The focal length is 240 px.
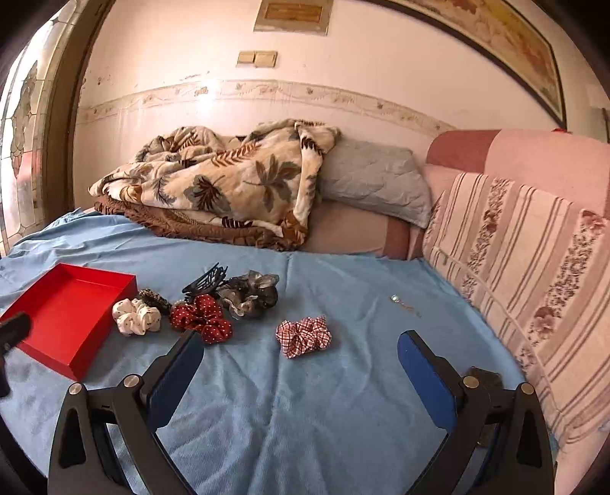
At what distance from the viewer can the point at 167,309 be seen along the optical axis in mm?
326

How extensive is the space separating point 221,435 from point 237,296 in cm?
21.9

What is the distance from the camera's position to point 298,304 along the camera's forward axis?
17.13 inches

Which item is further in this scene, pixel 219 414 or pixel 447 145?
pixel 447 145

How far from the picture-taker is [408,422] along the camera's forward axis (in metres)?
0.216

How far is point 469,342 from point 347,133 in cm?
85.7

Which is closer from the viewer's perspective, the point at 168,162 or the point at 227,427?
the point at 227,427

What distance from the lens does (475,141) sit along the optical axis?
54.9 centimetres

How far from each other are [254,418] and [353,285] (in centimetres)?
37.5

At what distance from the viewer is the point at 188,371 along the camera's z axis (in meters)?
0.085

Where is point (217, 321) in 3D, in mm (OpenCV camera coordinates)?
(-119, 83, 311)

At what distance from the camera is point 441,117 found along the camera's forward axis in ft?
2.596

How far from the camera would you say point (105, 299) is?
12.37 inches

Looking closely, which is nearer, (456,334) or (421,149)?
(456,334)

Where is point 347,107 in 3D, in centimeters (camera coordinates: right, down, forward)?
(19.2, -64.1, 80.1)

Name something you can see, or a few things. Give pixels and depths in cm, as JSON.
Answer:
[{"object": "blue sheet", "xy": [343, 400], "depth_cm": 25.1}, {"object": "red-checked scrunchie", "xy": [304, 336], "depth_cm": 31.7}]

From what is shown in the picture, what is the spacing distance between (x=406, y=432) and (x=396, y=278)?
17.00 inches

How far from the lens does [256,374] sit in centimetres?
27.5
